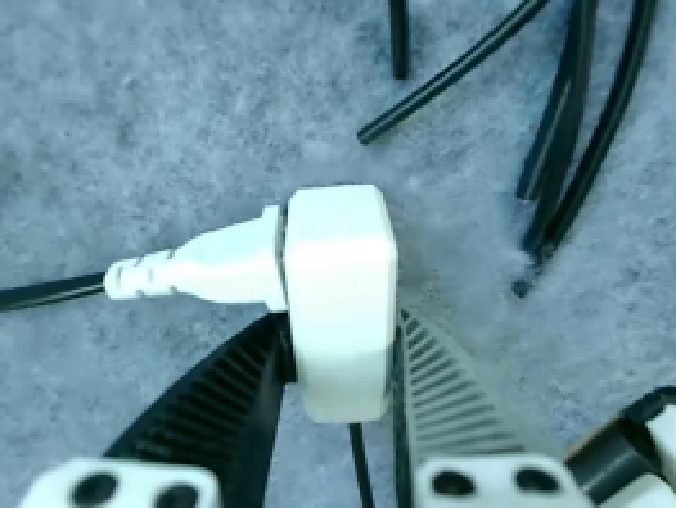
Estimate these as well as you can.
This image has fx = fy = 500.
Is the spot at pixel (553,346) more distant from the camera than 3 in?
yes
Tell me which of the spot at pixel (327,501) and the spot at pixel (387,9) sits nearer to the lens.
the spot at pixel (387,9)
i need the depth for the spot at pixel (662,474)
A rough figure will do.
approximately 6 in
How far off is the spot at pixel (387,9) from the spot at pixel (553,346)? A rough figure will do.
approximately 4 in
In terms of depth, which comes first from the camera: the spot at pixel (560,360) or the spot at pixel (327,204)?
the spot at pixel (327,204)
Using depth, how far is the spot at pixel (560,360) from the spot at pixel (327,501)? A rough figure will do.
approximately 3 in
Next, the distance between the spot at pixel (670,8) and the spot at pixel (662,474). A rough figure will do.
approximately 5 in
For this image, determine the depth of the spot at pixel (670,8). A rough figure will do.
approximately 4 in
